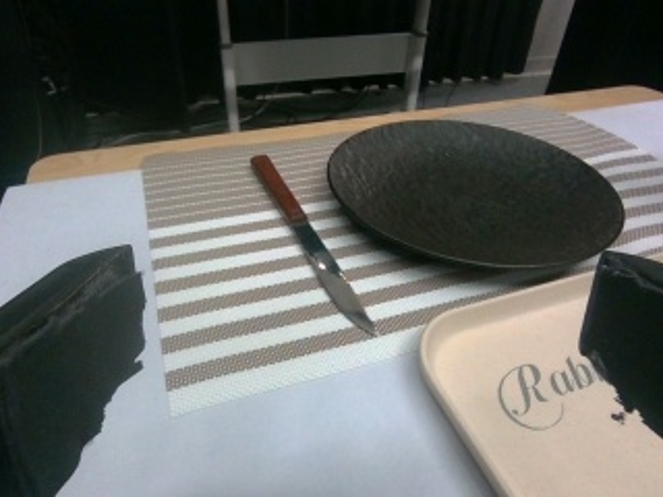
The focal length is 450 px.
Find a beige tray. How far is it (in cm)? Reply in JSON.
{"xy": [556, 448], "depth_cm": 19.0}
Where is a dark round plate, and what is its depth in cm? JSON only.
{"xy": [473, 193], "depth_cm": 34.4}
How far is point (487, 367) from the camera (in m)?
0.222
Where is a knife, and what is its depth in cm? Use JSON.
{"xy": [330, 274], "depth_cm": 27.6}
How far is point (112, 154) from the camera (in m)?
0.441
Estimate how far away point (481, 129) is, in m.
0.404
